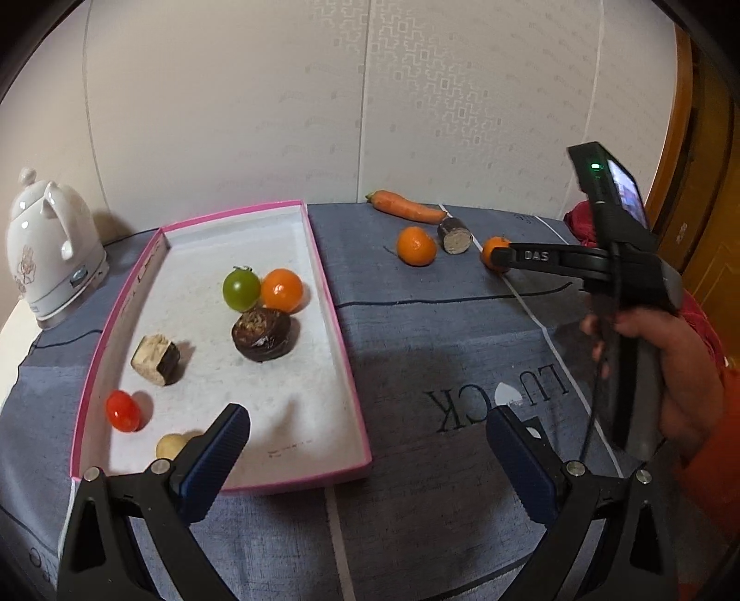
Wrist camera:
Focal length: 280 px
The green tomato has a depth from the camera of 20.2 cm.
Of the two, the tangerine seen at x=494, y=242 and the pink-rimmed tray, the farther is the tangerine.
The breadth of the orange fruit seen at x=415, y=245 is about 4.1 cm.
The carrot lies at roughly 34.5 cm from the camera.
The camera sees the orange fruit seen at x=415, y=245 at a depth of 25.9 cm.
